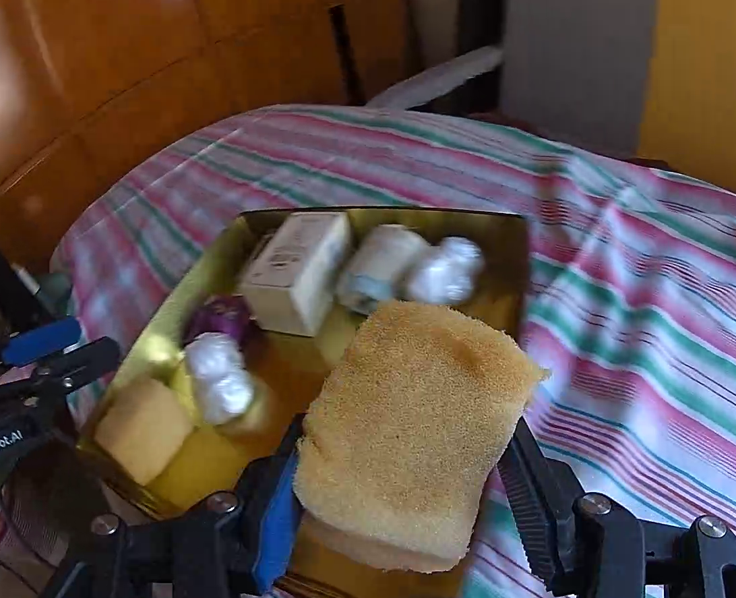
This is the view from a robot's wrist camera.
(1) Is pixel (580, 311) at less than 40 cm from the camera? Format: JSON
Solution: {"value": true}
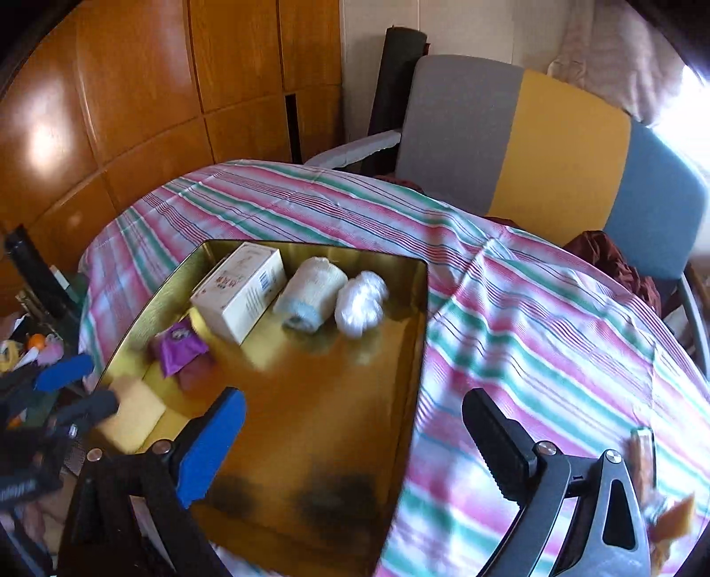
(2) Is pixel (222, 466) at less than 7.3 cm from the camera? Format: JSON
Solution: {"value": false}
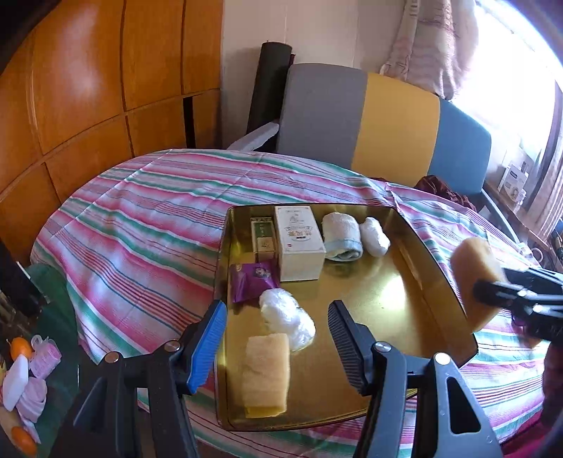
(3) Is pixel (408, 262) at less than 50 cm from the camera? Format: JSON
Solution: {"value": true}
